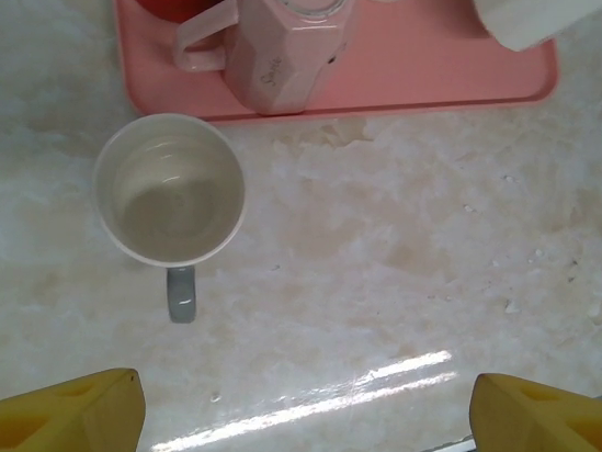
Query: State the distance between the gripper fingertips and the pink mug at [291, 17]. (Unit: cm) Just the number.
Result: 20.9
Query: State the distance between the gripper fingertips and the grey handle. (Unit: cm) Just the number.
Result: 16.1
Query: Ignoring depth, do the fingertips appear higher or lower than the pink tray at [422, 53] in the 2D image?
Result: lower
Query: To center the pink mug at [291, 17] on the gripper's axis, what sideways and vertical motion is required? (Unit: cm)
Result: left by 0.9 and up by 7.6
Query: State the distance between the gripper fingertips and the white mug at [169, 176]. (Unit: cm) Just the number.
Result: 24.7
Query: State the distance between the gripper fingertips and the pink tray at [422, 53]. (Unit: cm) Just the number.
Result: 35.8
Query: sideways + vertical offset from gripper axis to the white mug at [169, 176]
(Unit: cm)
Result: left by 9.9 and down by 2.5
